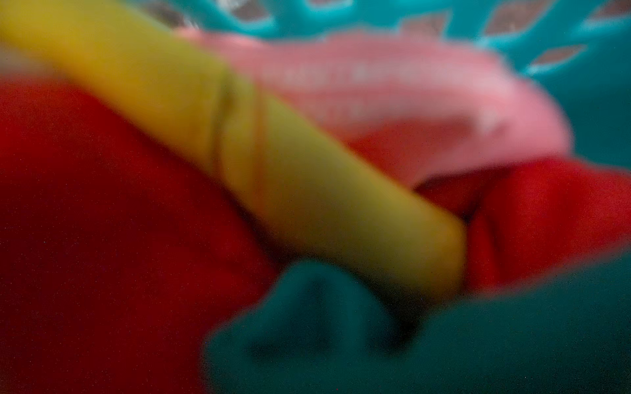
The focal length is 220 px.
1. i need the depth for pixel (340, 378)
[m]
0.053
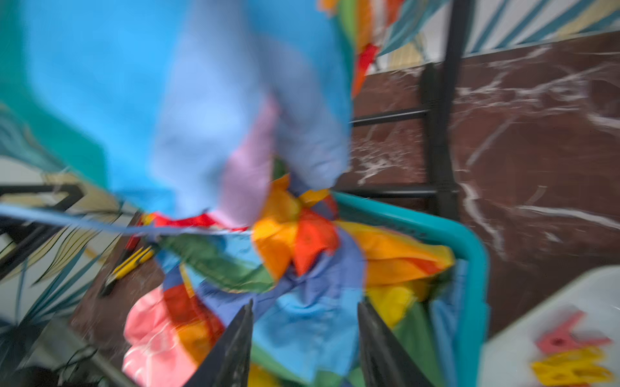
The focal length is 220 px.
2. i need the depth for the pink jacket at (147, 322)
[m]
0.244
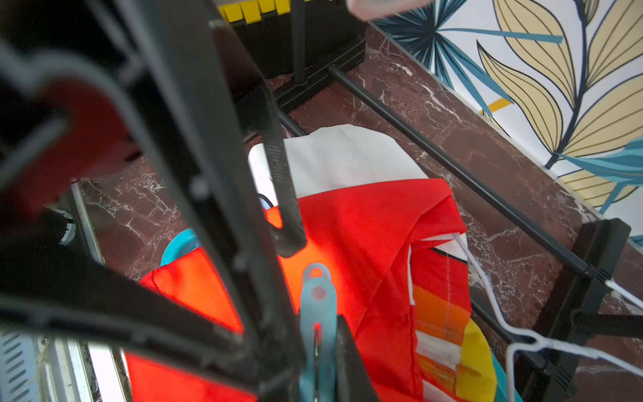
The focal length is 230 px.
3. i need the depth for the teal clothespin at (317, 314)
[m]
0.072
